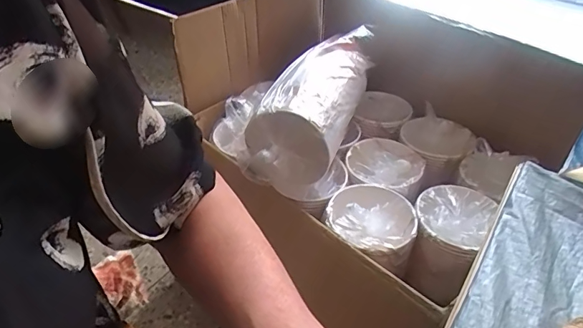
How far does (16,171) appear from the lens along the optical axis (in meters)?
0.206

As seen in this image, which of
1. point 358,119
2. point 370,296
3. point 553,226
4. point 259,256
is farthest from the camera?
point 358,119

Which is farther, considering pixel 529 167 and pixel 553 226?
pixel 529 167

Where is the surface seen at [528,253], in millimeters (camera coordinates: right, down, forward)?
(259, 98, 464)

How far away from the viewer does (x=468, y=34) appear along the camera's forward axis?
3.284 ft

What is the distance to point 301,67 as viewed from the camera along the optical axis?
0.830m

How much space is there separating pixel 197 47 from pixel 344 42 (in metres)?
0.386

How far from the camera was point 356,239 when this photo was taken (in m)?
0.720

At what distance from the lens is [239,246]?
0.323 m

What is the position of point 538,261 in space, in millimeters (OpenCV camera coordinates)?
(267, 105, 458)

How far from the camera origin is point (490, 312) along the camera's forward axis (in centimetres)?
40.2

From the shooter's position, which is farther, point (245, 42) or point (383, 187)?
point (245, 42)

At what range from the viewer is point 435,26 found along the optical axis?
3.371 feet

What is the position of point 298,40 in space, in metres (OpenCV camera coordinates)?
(0.019, -0.344, 1.180)

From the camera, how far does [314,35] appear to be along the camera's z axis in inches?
44.89

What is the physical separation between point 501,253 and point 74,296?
0.419 meters

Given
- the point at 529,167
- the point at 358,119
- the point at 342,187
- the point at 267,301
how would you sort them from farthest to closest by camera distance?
the point at 358,119 → the point at 342,187 → the point at 529,167 → the point at 267,301

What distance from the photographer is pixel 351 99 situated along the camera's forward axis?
86.3 centimetres

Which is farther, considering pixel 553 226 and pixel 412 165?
pixel 412 165

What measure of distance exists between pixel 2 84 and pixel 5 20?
3.2 centimetres

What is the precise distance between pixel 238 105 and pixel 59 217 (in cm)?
71.1

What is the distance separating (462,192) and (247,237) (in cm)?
64.9

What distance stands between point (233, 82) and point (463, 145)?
0.553 m
